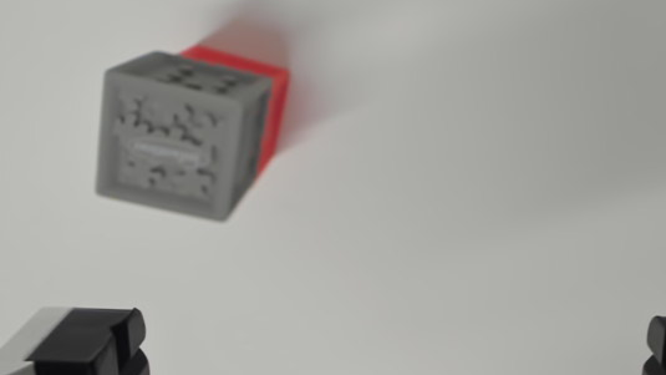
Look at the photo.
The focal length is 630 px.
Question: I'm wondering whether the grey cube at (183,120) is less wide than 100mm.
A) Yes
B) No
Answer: A

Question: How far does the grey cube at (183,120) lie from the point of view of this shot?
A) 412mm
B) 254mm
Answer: B

